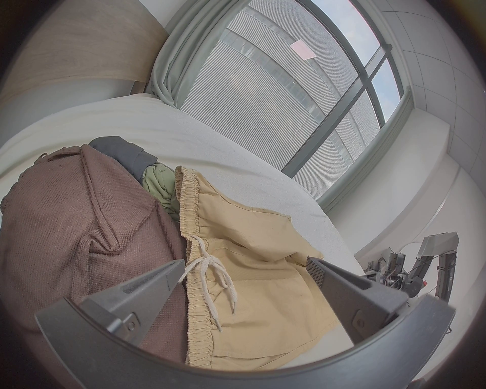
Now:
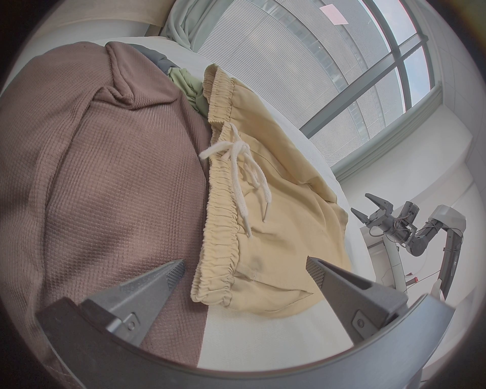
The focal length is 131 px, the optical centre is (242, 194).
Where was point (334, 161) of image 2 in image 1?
[322, 190]
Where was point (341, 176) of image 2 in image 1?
[331, 204]
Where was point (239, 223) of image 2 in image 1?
[212, 322]
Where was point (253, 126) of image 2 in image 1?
[220, 232]
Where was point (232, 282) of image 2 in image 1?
[210, 360]
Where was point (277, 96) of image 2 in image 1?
[259, 140]
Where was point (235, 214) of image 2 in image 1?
[208, 317]
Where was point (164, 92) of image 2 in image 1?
[142, 207]
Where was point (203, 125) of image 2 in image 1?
[177, 235]
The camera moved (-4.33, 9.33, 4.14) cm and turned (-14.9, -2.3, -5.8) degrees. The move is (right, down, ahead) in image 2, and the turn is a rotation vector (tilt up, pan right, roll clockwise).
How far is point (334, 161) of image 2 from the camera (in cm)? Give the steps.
In image 1: (322, 190)
Lens distortion: too large to triangulate
Depth ≈ 159.1 cm
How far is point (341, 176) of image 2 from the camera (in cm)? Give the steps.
In image 1: (331, 204)
Lens distortion: too large to triangulate
Depth ≈ 161.8 cm
